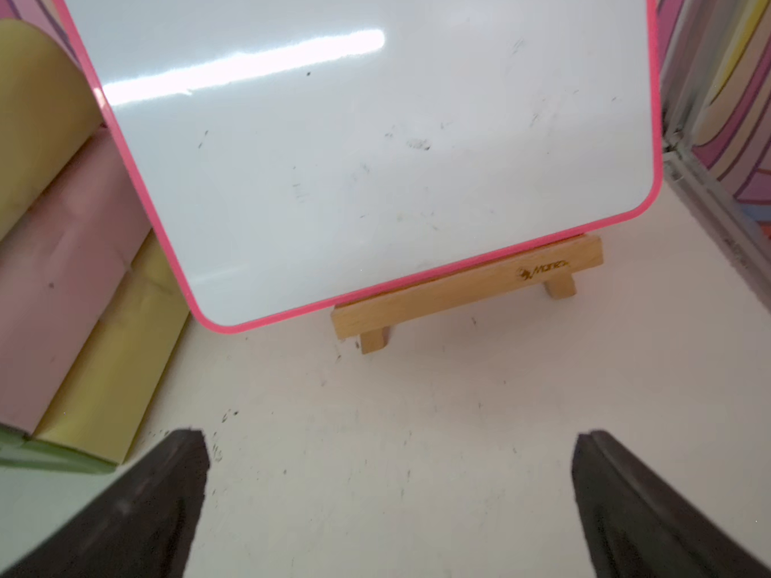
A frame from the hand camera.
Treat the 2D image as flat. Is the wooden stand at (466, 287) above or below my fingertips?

Above.

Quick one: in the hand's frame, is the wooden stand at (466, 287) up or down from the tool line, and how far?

Down: 0.064 meters.

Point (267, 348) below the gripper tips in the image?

No.

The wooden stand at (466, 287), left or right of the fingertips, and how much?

Right: 0.048 meters.

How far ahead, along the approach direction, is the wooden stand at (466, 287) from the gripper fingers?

0.165 meters.

